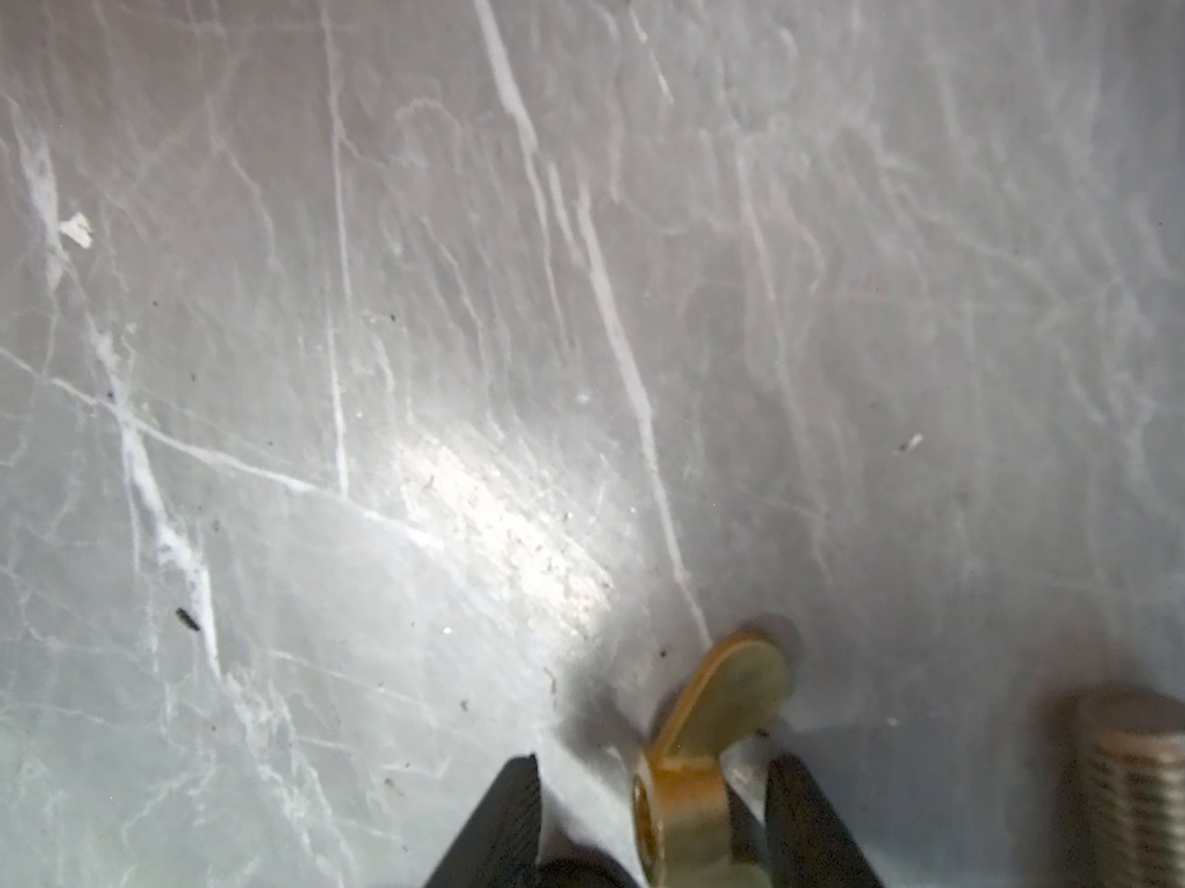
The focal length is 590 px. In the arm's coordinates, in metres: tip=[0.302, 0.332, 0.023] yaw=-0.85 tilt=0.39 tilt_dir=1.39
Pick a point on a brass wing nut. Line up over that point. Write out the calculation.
Brass wing nut: pixel (704, 820)
Going straight down, the gripper lands at: (646, 789)
Offset right in the picture ≈ 0.011 m
Offset up in the picture ≈ 0.001 m
Picture right, in the arm's axes = (cos(yaw), sin(yaw)) = (cos(-0.85), sin(-0.85)) = (0.660, -0.751)
Picture up, in the arm's axes = (-sin(yaw), cos(yaw)) = (0.751, 0.660)
Move = offset right × picture right + offset up × picture up = 0.011 × (0.660, -0.751) + 0.001 × (0.751, 0.660) = (0.008, -0.008) m
Goal = tip + move = (0.302, 0.332) + (0.008, -0.008) = (0.310, 0.324) m
Length of the move = √(0.008² + (-0.008)²) = 0.011 m
Lined up already (within 0.02 m)? 0.011 < 0.02, so yes
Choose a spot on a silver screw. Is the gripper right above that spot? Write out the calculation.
Silver screw: pixel (1151, 833)
Going straight down, the gripper lands at: (646, 789)
Offset right in the picture ≈ 0.065 m
Offset up in the picture ≈ 0.011 m (as if seen from straight overhead; perspective puts the point's pixel below the landing spot)
Picture right, in the arm's axes = (cos(yaw), sin(yaw)) = (cos(-0.85), sin(-0.85)) = (0.660, -0.751)
Picture up, in the arm's axes = (-sin(yaw), cos(yaw)) = (0.751, 0.660)
Move = offset right × picture right + offset up × picture up = 0.065 × (0.660, -0.751) + 0.011 × (0.751, 0.660) = (0.051, -0.042) m
Goal = tip + move = (0.302, 0.332) + (0.051, -0.042) = (0.353, 0.290) m
Length of the move = √(0.051² + (-0.042)²) = 0.066 m
Lined up (within 0.02 m)? 0.066 ≥ 0.02, so no
